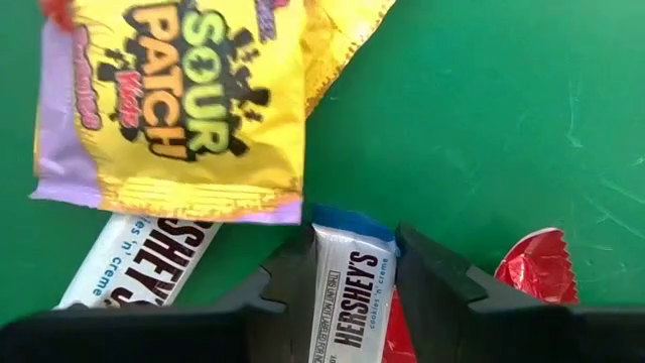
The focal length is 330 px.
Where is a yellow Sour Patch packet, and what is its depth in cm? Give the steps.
Pixel: (188, 70)
Opposite edges: (74, 102), (303, 112)
Size in the image = sqrt((303 - 74)^2 + (112 - 102)^2) = 229 px
Real size ≈ 5.1 cm
Depth = focal length * real size / size in the image = 330 * 5.1 / 229 = 7.3 cm
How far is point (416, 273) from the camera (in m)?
0.081
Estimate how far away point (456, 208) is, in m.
0.107
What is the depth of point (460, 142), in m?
0.104
